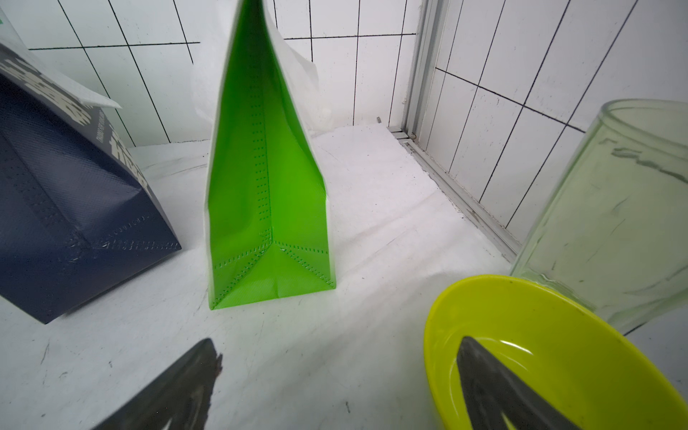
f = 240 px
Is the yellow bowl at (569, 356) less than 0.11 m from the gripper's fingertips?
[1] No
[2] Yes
1
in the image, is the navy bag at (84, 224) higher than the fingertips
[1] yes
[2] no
1
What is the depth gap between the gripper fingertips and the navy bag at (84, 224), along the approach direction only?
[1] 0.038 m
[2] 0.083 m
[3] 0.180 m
2
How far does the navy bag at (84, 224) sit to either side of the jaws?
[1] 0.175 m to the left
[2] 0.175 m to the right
1
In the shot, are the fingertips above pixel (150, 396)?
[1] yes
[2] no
1
